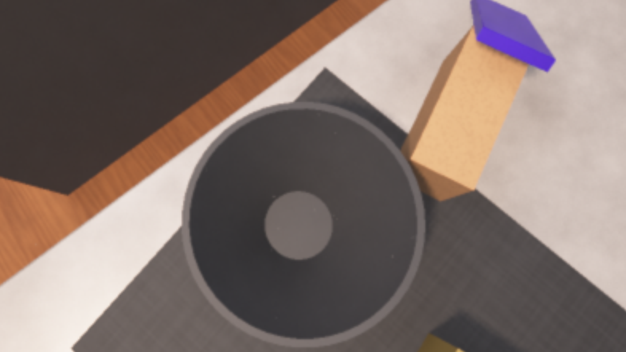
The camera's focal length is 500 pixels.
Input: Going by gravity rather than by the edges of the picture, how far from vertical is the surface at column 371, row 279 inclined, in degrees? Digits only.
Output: 30
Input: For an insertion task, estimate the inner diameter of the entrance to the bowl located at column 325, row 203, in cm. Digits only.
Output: 13.7
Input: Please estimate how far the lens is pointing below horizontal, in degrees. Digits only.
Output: 81
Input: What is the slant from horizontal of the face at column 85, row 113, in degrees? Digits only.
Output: 90
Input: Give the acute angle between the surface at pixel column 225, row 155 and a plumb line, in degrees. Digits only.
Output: 28
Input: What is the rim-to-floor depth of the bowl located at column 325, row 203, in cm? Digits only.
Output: 7.2
